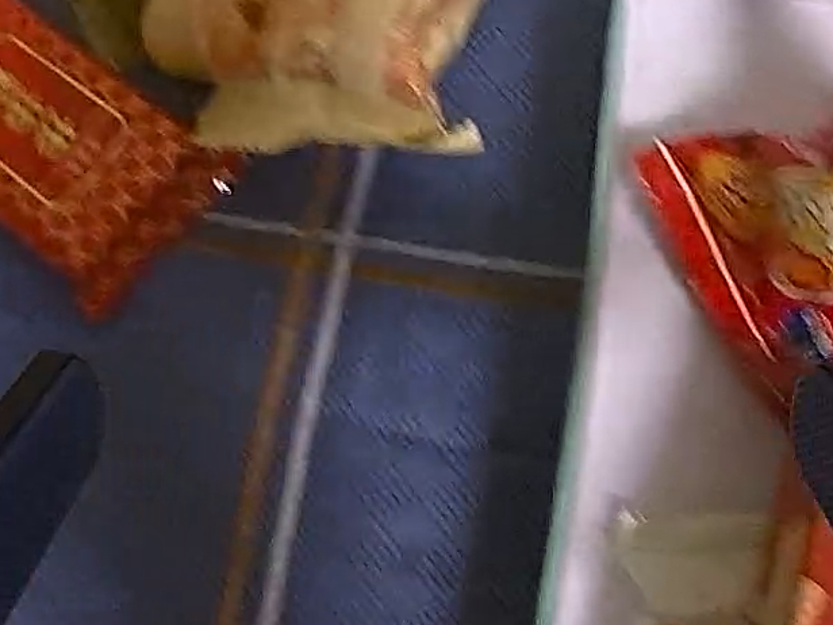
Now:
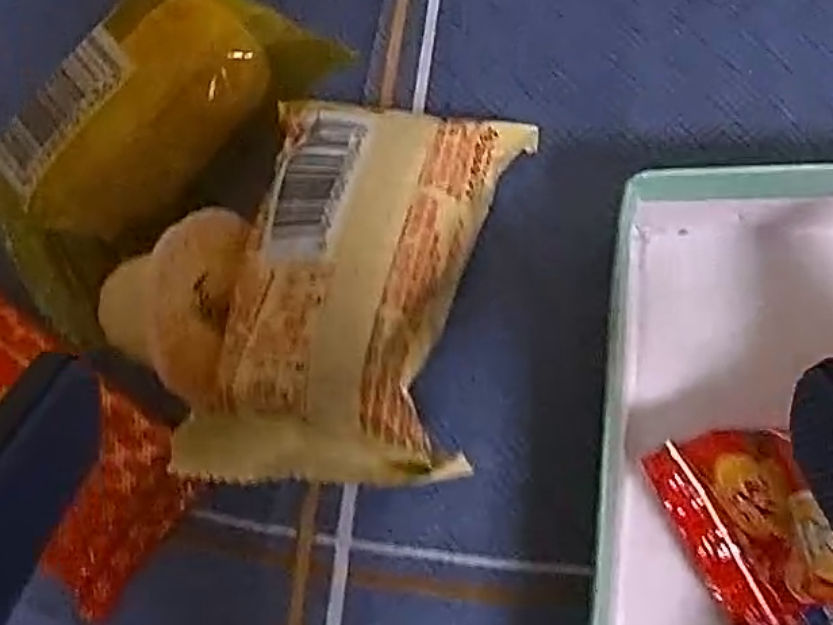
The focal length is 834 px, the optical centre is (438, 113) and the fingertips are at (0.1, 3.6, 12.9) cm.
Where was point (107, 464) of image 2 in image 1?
[129, 160]
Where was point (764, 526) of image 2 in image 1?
[747, 220]
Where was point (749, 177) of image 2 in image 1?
out of view
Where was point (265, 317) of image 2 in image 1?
out of view
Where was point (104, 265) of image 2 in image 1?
out of view
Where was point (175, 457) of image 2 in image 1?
[200, 135]
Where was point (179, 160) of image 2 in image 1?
out of view
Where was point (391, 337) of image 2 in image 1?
[421, 11]
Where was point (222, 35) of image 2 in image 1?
out of view
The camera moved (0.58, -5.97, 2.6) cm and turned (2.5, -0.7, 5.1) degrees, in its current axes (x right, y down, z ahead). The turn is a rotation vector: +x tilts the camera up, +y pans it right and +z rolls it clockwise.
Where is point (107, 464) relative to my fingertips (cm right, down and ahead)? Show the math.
Match in image 1: (129, 160)
Lens distortion: too large to triangulate
Depth by eye ≈ 18.5 cm
Right of the camera ≈ -8.3 cm
Down from the camera ≈ 8.9 cm
Offset = (right, down, depth) - fingertips = (-8.3, 8.9, 18.5) - (0.1, 3.6, 12.9) = (-8.4, 5.3, 5.6) cm
Between the fingers? no
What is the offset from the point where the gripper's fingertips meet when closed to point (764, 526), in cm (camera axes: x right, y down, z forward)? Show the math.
Match in image 1: (747, 220)
Lens distortion: too large to triangulate
Depth by eye ≈ 14.6 cm
Right of the camera ≈ 6.7 cm
Down from the camera ≈ 8.5 cm
Offset = (right, down, depth) - fingertips = (6.7, 8.5, 14.6) - (0.1, 3.6, 12.9) = (6.6, 4.9, 1.7) cm
Between the fingers? no
